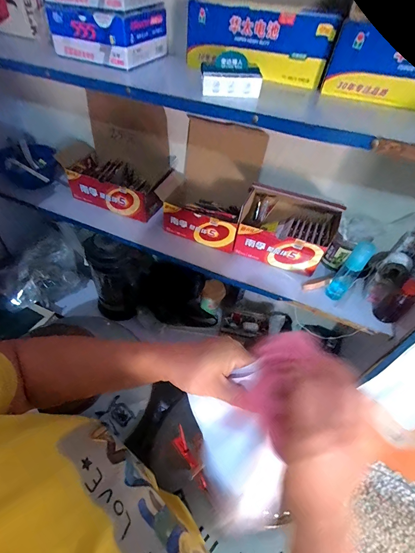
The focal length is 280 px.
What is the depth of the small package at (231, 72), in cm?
44.9
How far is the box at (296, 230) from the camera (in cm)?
66.8
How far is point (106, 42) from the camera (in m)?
0.52
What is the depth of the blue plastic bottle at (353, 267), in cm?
58.8
